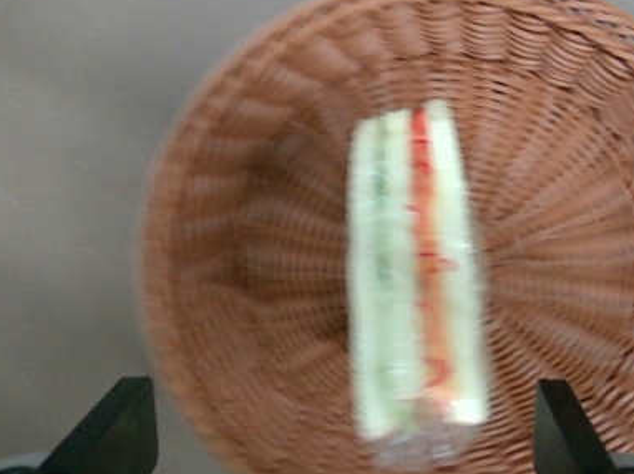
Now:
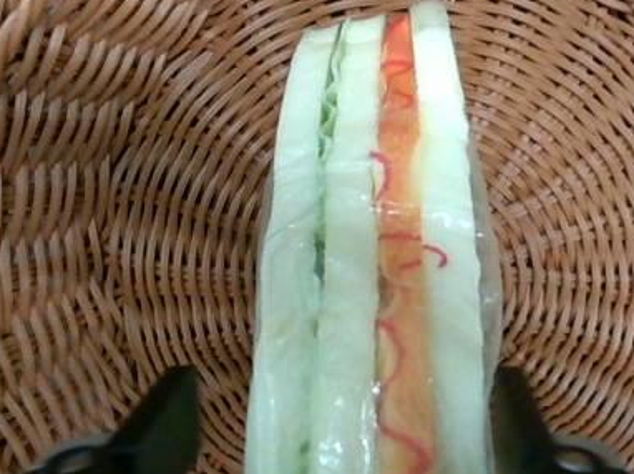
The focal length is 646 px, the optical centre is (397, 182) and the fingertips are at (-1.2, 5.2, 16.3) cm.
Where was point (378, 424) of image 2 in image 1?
[422, 355]
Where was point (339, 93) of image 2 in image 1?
[386, 166]
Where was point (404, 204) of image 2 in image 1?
[428, 236]
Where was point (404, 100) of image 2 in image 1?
[424, 169]
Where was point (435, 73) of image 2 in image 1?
[443, 151]
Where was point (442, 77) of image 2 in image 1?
[448, 153]
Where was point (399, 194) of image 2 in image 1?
[425, 230]
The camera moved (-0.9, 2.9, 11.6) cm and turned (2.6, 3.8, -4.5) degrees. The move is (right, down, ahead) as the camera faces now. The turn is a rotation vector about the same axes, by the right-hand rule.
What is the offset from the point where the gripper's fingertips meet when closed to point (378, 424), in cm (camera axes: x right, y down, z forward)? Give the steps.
Same point in image 1: (422, 355)
Lens distortion: small, but the parallax is too slight for a reliable depth
Estimated depth ~ 12.2 cm
Right of the camera = (x - centre x) * depth / focal length = (378 - 397) * 12.2 / 646 = -0.4 cm
Down from the camera = (y - centre y) * depth / focal length = (424 - 182) * 12.2 / 646 = 4.6 cm
Offset = (right, down, depth) - fingertips = (-0.4, 4.6, 12.2) - (-1.2, 5.2, 16.3) = (0.8, -0.6, -4.1) cm
Between the fingers? maybe
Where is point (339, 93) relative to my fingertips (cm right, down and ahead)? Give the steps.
Same point in image 1: (386, 166)
Lens distortion: small
With the camera's turn undone = (386, 166) rotated by (-2.6, -3.8, 4.5) degrees = (343, 193)
Disparity in y = 193 - 93 = 100 px
Pixels from centre = 193 - 182 = 11 px
Depth = (focal length * move down - pixels from centre * move ahead) / disparity = (646 * 2.9 - 11 * 11.6) / 100 = (1873.4 - 127.6) / 100 = 1745.8 / 100 = 17.5 cm
Right of the camera = (x - centre x) * depth / focal length = (339 - 397) * 17.5 / 646 = -1.6 cm
Down from the camera = (y - centre y) * depth / focal length = (93 - 182) * 17.5 / 646 = -2.4 cm
Offset = (right, down, depth) - fingertips = (-1.6, -2.4, 17.5) - (-1.2, 5.2, 16.3) = (-0.4, -7.6, 1.2) cm
Between the fingers? no
